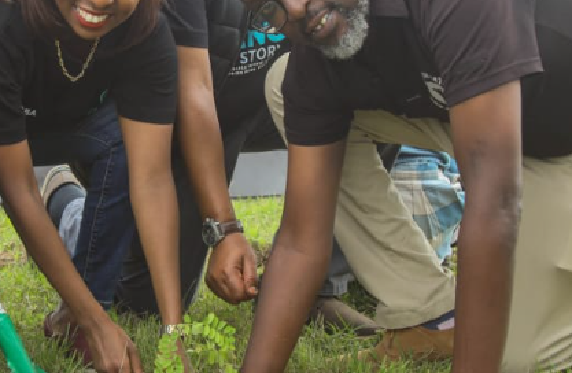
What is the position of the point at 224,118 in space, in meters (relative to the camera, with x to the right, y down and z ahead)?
(-0.25, -0.27, 4.35)

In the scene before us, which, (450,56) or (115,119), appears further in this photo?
(115,119)

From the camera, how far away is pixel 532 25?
8.89 ft

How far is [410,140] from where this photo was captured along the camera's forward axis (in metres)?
3.62

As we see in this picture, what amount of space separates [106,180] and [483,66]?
1.55 metres

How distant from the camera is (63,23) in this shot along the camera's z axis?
3.06m

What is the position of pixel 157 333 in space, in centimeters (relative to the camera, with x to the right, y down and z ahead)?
(-43, 49, 358)

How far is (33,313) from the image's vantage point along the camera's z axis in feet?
13.3

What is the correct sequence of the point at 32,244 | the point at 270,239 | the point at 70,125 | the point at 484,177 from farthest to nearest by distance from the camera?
1. the point at 270,239
2. the point at 70,125
3. the point at 32,244
4. the point at 484,177

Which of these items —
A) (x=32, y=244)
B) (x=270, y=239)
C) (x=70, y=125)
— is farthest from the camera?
(x=270, y=239)

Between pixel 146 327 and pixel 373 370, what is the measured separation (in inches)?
30.6

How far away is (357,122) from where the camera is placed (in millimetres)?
3525

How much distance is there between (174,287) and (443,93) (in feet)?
3.13

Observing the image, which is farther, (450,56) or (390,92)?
(390,92)

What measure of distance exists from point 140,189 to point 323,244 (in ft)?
1.90

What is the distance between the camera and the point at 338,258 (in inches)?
169

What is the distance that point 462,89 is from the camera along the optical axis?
2588mm

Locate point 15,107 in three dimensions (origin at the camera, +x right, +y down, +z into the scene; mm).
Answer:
(-793, -229, 3089)

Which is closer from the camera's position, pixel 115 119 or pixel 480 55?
pixel 480 55

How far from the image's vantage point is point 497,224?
2.55 meters

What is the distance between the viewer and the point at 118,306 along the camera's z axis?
156 inches

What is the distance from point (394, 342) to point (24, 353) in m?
1.27

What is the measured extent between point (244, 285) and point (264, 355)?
39 centimetres
